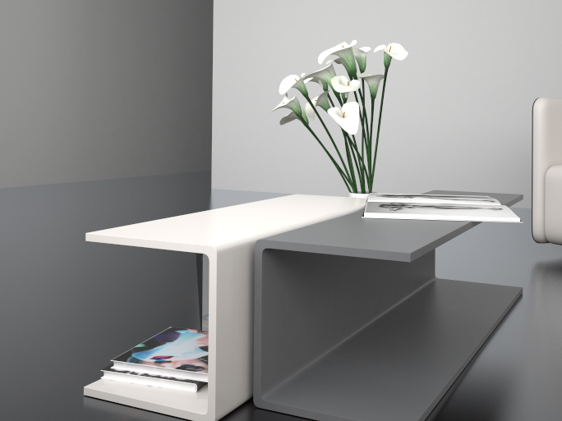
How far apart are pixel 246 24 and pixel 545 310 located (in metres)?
4.14

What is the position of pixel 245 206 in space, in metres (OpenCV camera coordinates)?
(-0.09, -0.01, 1.91)

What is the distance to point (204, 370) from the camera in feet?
4.77

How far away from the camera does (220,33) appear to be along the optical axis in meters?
5.88

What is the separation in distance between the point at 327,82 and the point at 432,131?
2955mm

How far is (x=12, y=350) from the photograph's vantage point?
1715 mm

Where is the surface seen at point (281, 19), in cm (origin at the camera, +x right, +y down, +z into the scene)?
(0, -151, 560)

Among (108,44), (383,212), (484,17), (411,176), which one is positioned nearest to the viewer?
(383,212)

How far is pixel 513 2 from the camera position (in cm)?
477

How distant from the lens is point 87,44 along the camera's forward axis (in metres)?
6.57

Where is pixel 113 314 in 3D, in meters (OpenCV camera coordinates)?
(-0.46, 0.29, 2.04)

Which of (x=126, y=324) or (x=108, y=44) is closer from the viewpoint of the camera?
(x=126, y=324)

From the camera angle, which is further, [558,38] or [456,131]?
[456,131]

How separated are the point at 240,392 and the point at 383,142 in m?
4.08

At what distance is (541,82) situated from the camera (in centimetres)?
474

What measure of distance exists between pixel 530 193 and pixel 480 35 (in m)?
1.11

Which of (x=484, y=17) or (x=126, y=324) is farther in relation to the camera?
(x=484, y=17)

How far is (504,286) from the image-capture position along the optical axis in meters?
2.41

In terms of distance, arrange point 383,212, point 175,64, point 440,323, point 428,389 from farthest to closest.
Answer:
point 175,64 → point 440,323 → point 383,212 → point 428,389

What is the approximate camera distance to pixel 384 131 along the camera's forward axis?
17.4 ft

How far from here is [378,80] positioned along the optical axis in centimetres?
232

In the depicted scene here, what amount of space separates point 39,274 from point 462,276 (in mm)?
1491

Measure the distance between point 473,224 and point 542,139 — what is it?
1.50 metres
